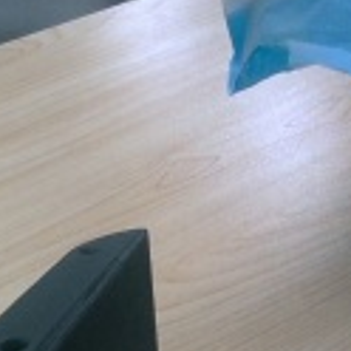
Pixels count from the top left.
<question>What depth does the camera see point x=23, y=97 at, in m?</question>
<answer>0.357 m</answer>
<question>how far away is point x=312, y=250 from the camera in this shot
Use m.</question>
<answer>0.231 m</answer>
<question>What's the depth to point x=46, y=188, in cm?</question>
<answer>29.1 cm</answer>
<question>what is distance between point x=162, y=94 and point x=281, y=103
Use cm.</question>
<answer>6.4 cm</answer>
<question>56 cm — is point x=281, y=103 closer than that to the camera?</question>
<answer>yes</answer>
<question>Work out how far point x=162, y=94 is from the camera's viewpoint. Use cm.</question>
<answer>33.7 cm</answer>
